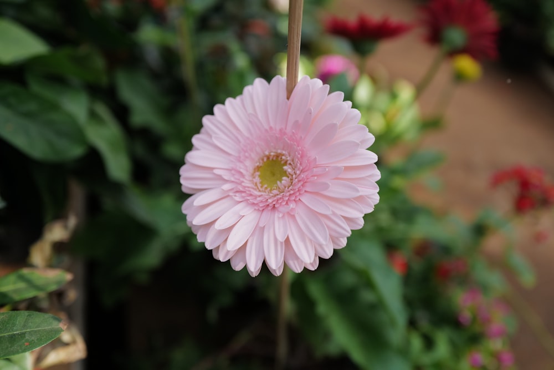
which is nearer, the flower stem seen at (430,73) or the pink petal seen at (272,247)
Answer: pink petal
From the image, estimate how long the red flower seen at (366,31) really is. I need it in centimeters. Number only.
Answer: 8.0
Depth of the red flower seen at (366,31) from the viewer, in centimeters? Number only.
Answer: 59.0
